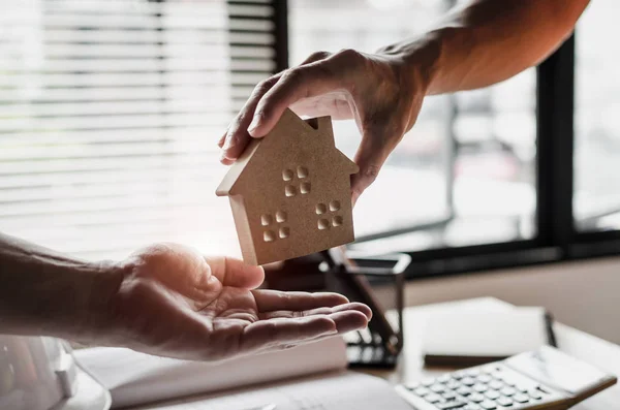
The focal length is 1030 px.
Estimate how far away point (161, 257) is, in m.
0.902
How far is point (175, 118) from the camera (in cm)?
154.1
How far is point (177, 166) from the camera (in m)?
1.533
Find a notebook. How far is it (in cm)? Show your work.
Pixel: (485, 335)
Edge pixels: (423, 343), (551, 326)
Apparent size = sqrt((551 - 423)^2 + (343 - 326)^2) = 129 px
Actual size ≈ 15.5 cm
Depth = focal length * actual size / apparent size = 1030 * 15.5 / 129 = 123.8 cm
